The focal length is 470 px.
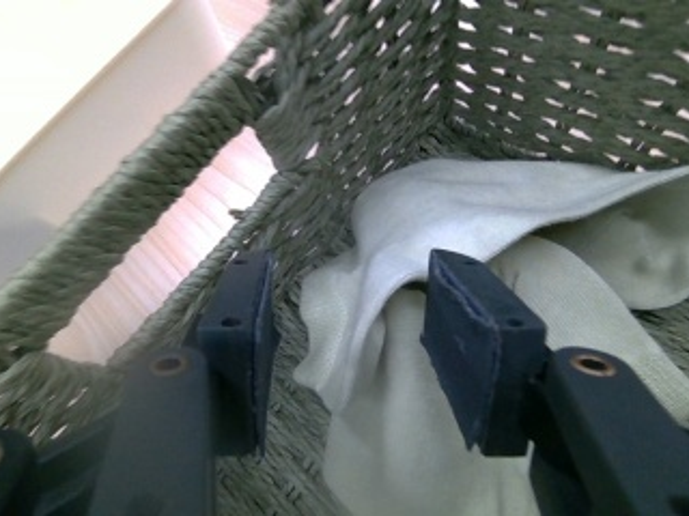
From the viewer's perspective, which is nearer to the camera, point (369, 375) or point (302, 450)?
point (369, 375)

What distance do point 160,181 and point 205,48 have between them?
13.4 cm

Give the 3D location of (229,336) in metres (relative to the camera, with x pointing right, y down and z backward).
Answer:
(-0.019, 0.013, -0.074)

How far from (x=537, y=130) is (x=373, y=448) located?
5.35 inches

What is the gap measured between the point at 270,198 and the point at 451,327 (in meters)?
0.08

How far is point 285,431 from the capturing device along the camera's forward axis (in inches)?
7.14

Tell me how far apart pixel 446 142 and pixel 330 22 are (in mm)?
104

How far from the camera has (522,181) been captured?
0.533ft

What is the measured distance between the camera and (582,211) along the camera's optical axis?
0.14 metres

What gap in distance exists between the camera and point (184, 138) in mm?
107

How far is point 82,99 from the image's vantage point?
17.8 centimetres

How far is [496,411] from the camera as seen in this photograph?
0.247 feet

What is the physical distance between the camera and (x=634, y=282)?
0.18 metres

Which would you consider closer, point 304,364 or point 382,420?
point 382,420

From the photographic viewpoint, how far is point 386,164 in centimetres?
20.0

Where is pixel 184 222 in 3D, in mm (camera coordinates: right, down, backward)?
(-82, -18, -233)

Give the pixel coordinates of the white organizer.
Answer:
[16, 130]

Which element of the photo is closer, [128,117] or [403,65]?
[403,65]
